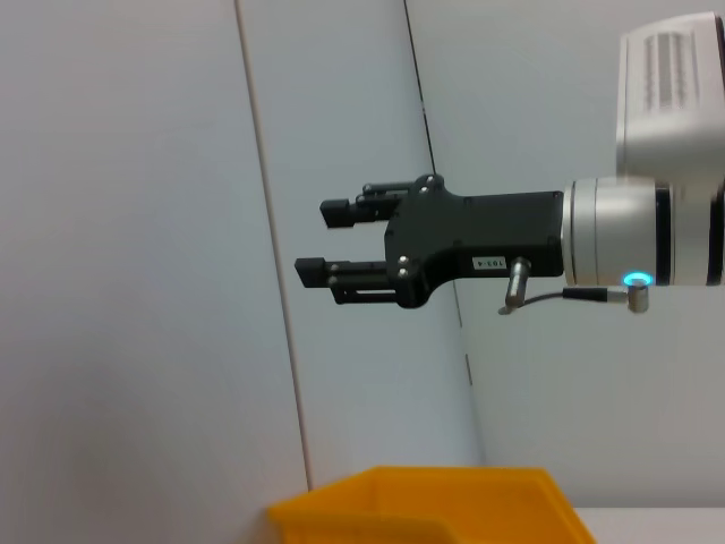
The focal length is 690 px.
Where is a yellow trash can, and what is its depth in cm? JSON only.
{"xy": [386, 504], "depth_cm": 64.7}
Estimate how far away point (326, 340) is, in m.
0.69
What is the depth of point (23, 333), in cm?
43.8
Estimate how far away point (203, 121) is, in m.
0.60
